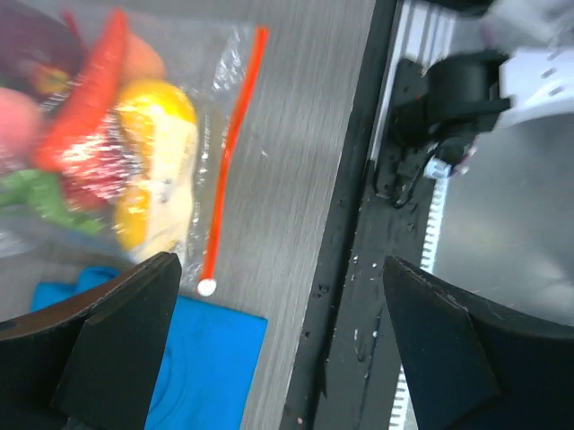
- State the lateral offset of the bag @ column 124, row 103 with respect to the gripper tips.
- Left 126 millimetres
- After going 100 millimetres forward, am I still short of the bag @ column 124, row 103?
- Yes
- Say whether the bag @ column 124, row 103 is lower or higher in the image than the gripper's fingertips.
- Higher
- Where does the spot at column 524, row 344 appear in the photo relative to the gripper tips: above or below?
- Below
